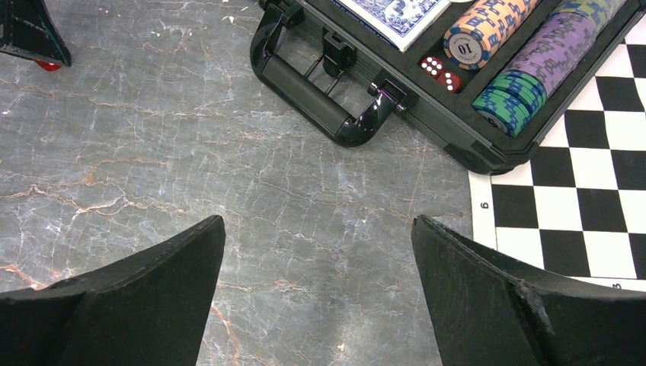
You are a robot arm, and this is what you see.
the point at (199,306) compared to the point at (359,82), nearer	The point at (199,306).
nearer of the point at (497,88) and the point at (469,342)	The point at (469,342).
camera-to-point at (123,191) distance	27.8 cm.
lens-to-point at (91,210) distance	27.4 cm.
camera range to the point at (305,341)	24.9 cm.
